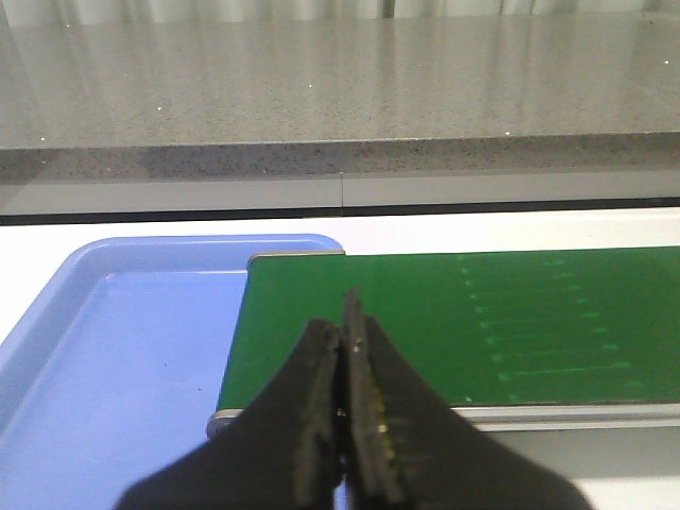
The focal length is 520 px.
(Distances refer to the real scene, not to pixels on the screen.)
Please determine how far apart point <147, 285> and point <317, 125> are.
242 millimetres
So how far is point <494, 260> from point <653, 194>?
304 millimetres
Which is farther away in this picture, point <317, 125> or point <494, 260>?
point <317, 125>
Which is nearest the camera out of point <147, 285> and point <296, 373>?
point <296, 373>
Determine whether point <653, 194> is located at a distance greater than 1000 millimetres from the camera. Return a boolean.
false
